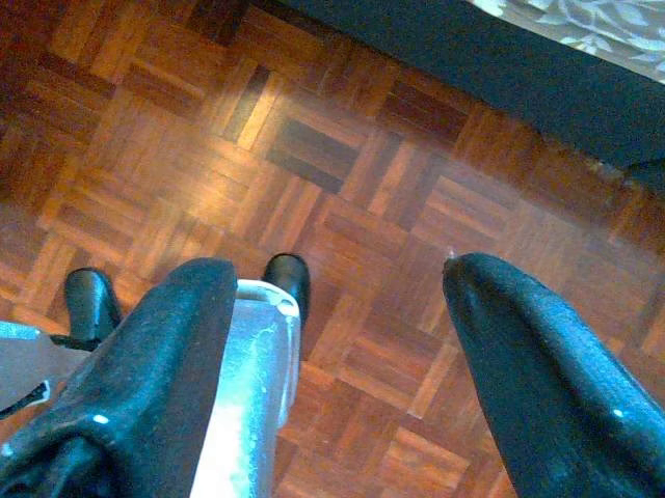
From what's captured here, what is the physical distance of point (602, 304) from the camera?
0.668 meters

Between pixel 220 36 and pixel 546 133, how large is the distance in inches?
20.81

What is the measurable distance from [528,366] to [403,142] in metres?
0.614

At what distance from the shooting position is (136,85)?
0.643 m

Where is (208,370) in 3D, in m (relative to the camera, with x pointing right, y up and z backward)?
(-0.021, -0.022, -0.074)

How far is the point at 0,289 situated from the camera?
26.51 inches

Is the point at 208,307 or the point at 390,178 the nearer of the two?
the point at 208,307

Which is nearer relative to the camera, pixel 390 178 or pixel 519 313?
pixel 519 313

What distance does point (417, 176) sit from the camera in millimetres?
650

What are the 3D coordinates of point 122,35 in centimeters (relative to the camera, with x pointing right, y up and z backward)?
(-31.9, 32.6, -63.7)

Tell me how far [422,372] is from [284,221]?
327mm

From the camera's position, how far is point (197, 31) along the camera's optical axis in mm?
635

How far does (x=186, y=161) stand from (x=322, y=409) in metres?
0.452

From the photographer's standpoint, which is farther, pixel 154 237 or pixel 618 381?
pixel 154 237

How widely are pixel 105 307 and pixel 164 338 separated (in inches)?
26.04

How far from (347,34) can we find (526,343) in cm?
66.3

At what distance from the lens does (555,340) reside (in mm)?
63

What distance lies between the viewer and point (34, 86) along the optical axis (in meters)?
0.644

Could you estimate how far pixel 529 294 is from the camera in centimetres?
7.2

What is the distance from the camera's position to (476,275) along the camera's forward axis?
87 mm

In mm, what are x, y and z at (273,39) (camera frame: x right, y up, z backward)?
(-86, 318, -634)
